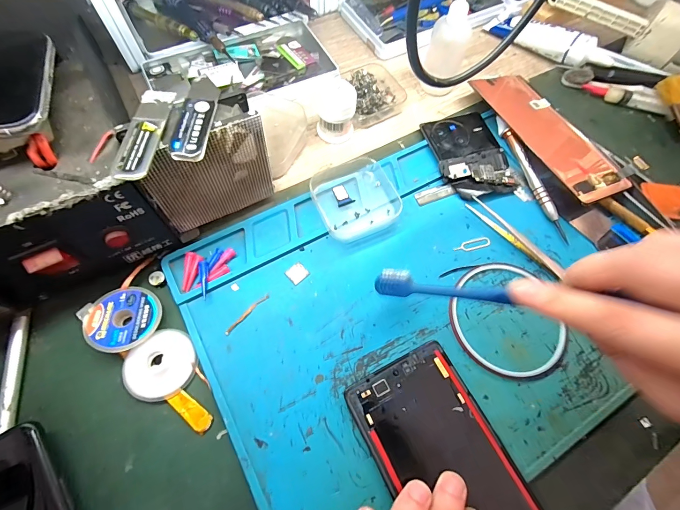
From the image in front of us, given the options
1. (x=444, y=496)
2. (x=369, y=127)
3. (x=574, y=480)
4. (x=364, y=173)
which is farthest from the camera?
(x=369, y=127)

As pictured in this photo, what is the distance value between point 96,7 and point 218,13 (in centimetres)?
11.9

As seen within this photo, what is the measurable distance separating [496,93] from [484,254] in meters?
0.168

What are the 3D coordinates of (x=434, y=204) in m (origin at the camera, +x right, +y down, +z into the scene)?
(0.081, -0.043, 0.280)

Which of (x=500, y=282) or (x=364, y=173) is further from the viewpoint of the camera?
(x=364, y=173)

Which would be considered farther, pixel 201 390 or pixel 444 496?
pixel 201 390

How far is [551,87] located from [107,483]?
0.495 m

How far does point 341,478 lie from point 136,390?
13.9cm

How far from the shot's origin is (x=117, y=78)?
12.30 inches

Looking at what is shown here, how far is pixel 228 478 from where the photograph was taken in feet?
0.648

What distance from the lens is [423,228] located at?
0.270 metres

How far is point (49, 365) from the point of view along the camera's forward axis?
0.708 ft

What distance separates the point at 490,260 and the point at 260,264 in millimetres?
181

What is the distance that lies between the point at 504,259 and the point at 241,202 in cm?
21.4

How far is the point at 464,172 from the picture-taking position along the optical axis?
28.8cm

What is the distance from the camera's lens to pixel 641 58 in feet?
1.159

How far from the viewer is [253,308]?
238 mm

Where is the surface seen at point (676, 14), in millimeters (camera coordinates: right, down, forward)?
(333, -238, 325)

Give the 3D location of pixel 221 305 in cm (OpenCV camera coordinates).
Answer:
(-8.5, 3.7, 23.7)

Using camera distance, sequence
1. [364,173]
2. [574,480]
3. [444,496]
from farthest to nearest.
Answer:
[364,173] → [574,480] → [444,496]

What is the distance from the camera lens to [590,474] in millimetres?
204

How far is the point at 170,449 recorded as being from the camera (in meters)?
0.201

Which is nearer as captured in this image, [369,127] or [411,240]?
[411,240]
